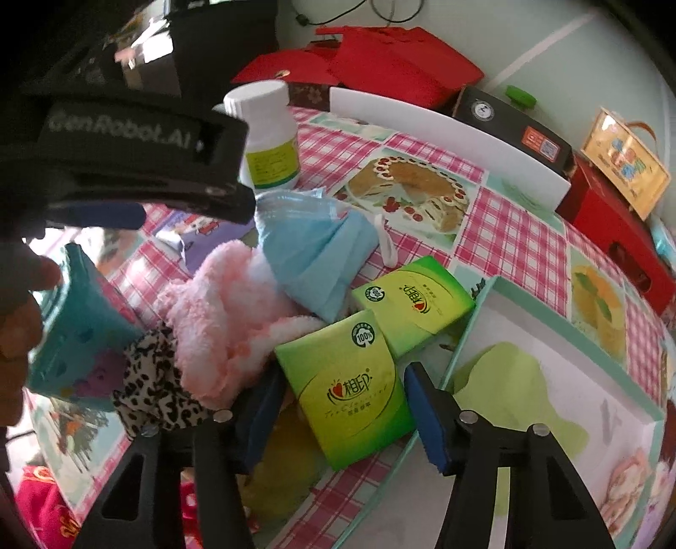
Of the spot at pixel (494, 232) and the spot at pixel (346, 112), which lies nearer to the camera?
spot at pixel (494, 232)

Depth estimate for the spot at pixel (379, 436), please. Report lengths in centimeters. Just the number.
10

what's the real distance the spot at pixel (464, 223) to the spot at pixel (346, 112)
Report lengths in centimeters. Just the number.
30

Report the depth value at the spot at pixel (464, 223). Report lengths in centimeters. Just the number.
21

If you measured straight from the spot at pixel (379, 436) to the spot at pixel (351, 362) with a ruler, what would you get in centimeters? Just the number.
4

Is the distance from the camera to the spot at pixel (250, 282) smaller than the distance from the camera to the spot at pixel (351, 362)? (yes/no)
no

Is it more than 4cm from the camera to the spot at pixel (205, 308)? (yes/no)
yes

